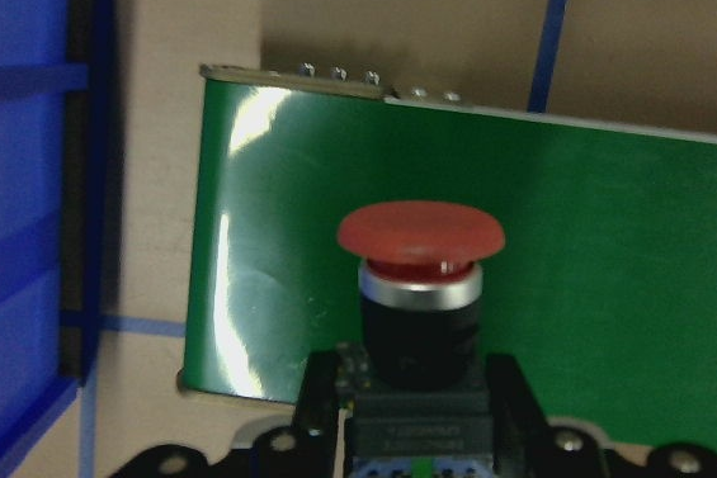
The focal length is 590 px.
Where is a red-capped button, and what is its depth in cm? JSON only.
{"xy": [394, 231], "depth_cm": 13.8}
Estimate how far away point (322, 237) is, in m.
0.271
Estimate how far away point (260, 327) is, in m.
0.280
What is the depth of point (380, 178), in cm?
26.5
